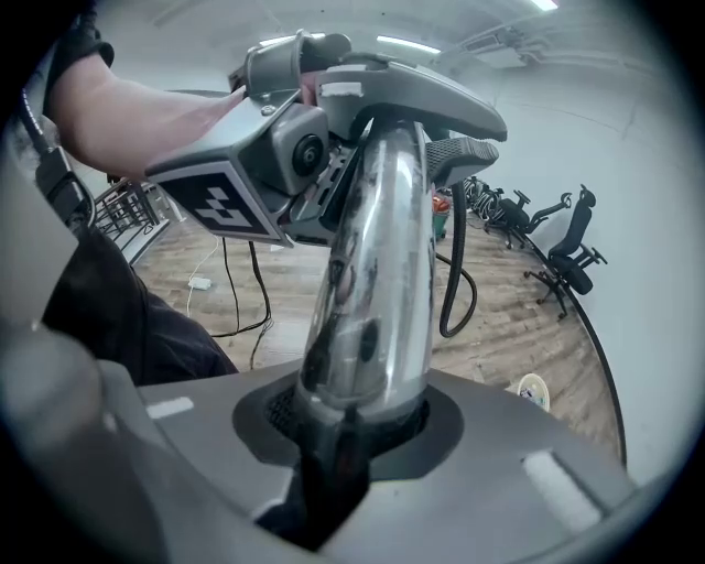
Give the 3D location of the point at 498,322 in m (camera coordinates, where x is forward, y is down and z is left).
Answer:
(1.008, 0.336, -1.073)

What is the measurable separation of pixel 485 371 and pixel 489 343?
8.39 inches

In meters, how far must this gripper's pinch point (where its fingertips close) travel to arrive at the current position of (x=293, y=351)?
0.880

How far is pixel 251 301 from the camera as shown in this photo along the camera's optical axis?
40.19 inches

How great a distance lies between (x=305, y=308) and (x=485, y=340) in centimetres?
120.7

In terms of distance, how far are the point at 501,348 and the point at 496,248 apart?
1349mm

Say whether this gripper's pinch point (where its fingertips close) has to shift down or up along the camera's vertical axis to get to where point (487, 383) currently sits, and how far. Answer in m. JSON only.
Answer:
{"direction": "down", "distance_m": 0.572}

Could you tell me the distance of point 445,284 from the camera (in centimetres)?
122.4

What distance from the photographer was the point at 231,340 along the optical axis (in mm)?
831

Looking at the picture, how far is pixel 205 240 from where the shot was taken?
1.419 meters

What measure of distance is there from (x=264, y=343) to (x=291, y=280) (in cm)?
47.5

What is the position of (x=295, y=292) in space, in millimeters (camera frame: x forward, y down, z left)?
(1103, 102, 403)

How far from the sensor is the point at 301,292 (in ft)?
3.628

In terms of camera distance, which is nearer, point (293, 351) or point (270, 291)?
point (293, 351)

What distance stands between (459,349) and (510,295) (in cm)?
86.3

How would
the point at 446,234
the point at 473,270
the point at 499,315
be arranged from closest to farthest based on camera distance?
the point at 499,315
the point at 473,270
the point at 446,234

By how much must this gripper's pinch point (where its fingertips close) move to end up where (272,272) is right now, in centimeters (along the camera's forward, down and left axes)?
(109.7, -9.0, 62.0)

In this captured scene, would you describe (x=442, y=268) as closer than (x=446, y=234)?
Yes

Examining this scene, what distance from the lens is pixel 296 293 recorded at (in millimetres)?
1096

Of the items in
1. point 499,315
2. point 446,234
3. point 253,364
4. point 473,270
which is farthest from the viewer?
point 446,234

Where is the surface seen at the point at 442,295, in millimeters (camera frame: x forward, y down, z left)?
(1154, 136, -644)

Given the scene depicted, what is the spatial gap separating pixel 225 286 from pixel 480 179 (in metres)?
4.266

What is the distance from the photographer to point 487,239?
176.9cm

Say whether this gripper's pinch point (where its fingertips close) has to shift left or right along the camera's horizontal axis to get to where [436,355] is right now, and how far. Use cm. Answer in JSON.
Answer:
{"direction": "right", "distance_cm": 48.1}

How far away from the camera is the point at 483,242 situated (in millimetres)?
1707

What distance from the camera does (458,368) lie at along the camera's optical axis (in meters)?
0.808

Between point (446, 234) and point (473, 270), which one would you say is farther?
point (446, 234)
